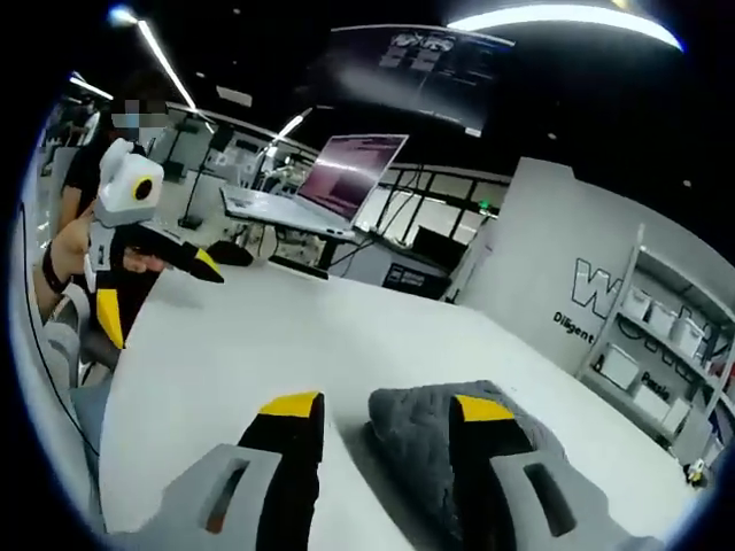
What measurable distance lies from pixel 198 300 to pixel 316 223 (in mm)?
268

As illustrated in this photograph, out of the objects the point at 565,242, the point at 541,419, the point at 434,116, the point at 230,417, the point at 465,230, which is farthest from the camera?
the point at 465,230

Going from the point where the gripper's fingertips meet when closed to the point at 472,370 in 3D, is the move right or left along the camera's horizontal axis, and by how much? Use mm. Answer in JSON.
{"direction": "right", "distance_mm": 178}

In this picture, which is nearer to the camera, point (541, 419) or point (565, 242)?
point (541, 419)

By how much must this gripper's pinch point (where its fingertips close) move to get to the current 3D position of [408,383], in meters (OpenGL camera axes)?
(0.030, -0.082, -0.189)

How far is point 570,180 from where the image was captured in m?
2.02

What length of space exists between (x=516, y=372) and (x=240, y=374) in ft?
2.01

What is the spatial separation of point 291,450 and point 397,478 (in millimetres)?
142

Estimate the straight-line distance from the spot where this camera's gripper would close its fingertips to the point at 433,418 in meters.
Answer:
0.09

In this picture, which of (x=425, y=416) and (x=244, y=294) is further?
(x=244, y=294)

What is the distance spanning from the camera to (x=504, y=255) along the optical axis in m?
2.55

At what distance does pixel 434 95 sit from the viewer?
0.41m

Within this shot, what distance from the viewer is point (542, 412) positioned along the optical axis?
1.179 ft

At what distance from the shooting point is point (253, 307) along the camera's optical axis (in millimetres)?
327

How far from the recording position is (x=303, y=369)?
0.26 meters

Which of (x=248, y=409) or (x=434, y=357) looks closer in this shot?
(x=248, y=409)

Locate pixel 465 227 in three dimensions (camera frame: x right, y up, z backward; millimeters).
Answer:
(1494, 979, -3925)

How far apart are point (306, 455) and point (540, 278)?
9.279ft

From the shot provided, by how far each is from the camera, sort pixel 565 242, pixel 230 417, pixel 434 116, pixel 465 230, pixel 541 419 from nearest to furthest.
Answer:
1. pixel 230 417
2. pixel 541 419
3. pixel 434 116
4. pixel 565 242
5. pixel 465 230

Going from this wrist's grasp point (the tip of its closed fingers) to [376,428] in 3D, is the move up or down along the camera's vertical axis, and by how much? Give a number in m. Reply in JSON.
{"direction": "down", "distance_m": 0.062}

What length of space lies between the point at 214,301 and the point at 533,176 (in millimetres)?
3288

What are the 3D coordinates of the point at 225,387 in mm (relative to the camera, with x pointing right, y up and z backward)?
(-138, -93, -174)

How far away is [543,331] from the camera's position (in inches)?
84.59

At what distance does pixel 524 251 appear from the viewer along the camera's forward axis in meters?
2.40

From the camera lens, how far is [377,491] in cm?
13.9

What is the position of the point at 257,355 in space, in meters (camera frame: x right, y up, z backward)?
(-0.134, -0.078, -0.239)

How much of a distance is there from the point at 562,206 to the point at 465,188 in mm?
2169
